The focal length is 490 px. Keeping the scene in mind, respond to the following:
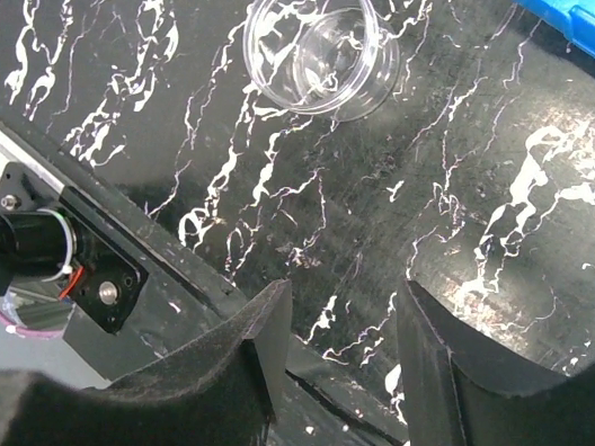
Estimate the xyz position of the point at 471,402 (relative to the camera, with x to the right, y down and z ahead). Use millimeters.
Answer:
(22, 23, 59)

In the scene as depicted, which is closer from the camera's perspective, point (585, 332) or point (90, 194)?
point (585, 332)

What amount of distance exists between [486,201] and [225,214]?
0.651 ft

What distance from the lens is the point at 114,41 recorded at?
441 millimetres

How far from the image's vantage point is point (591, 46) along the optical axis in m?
0.240

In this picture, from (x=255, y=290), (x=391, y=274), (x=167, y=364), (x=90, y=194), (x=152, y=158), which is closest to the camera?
(x=167, y=364)

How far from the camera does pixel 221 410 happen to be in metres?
0.070

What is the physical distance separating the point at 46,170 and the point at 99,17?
15.2 centimetres

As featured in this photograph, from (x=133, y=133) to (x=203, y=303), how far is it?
15.8 cm

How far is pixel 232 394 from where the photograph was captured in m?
0.078

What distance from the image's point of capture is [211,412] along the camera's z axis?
0.214 ft

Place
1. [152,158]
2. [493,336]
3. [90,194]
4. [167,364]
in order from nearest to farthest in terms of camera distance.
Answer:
1. [167,364]
2. [493,336]
3. [152,158]
4. [90,194]

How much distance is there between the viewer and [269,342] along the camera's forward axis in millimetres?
112

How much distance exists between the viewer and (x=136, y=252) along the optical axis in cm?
44.1

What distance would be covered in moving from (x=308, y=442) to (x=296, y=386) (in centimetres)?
4.2

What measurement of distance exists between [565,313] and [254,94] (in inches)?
10.43

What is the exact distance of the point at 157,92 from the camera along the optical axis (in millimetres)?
420

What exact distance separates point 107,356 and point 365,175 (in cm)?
29.3

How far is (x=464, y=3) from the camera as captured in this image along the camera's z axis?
0.300 meters

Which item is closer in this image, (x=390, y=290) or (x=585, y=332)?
(x=585, y=332)

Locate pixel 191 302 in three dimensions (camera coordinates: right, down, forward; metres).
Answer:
(-0.087, 0.066, 0.418)

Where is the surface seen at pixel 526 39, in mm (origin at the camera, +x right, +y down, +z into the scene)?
(139, -111, 283)

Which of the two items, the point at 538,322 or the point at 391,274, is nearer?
the point at 538,322
